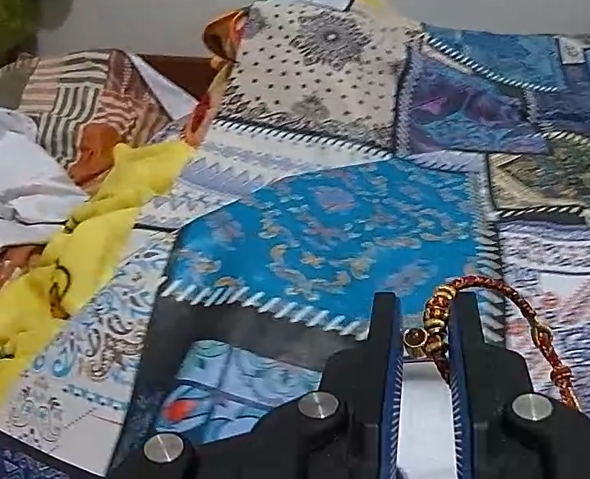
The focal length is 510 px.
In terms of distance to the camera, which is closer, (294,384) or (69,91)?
(294,384)

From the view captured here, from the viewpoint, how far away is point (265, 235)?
0.341m

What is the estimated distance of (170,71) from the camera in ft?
3.046

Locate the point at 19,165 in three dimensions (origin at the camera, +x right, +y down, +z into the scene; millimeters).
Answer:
(-440, -97, 703)

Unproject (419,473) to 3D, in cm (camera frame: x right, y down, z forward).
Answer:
(5.2, 11.1, 21.4)

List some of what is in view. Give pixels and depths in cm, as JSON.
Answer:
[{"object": "patchwork bedspread", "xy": [345, 228], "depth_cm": 37.2}]

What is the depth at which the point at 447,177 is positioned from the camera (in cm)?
48.2

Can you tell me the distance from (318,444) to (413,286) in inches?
10.48

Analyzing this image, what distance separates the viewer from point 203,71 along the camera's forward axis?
2.936 ft

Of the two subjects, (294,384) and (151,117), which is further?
(151,117)

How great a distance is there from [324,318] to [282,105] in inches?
14.34

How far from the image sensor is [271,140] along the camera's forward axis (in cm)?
58.5

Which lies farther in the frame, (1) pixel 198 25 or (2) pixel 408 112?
(1) pixel 198 25

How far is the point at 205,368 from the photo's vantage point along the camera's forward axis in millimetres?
277

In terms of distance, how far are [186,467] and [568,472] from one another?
57mm

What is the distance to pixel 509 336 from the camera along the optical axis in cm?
30.2

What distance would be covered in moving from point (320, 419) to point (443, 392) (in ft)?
0.617

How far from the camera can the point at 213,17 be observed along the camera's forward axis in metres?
1.459
